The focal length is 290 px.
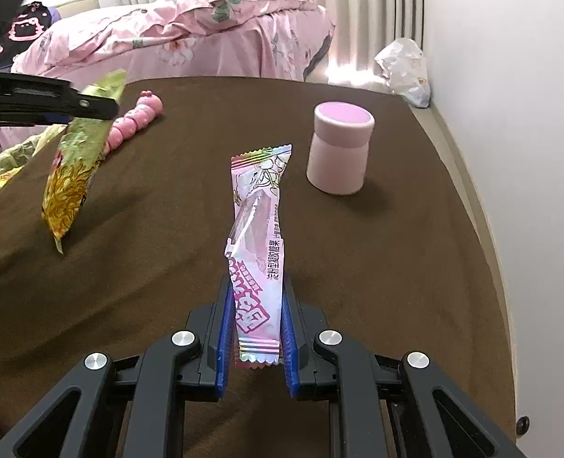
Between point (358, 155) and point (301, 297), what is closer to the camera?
point (301, 297)

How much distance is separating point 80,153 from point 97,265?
0.090m

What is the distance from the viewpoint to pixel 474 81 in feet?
2.890

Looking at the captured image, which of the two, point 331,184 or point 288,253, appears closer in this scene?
point 288,253

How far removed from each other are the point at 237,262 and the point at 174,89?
0.441 m

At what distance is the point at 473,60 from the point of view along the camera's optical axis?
85.7 cm

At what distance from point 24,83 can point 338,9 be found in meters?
2.301

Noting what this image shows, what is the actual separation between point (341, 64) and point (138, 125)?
84.83 inches

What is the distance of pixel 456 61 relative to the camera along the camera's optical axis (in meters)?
1.044

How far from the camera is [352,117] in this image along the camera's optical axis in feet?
0.687

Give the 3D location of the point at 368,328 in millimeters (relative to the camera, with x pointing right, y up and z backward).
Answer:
(51, -58, -156)

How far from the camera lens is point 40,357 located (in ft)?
0.390

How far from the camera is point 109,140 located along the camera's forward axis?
0.272 metres

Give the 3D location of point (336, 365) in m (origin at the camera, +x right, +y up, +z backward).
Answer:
(0.016, -0.038, -0.072)

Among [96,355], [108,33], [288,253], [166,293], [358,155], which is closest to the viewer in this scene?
[96,355]

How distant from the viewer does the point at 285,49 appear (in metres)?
0.638

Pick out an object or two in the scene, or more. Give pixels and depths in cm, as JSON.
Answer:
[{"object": "pink candy wrapper", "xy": [257, 253], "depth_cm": 11.0}, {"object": "pink lidded jar", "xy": [341, 149], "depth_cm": 21.5}]

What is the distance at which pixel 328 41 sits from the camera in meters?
1.431
